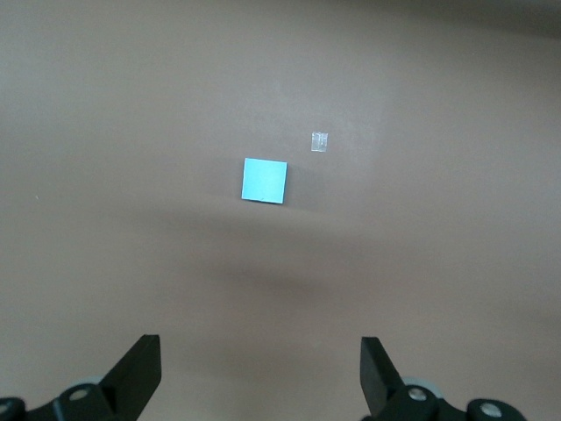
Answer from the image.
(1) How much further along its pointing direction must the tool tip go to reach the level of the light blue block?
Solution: ~37.9 cm.
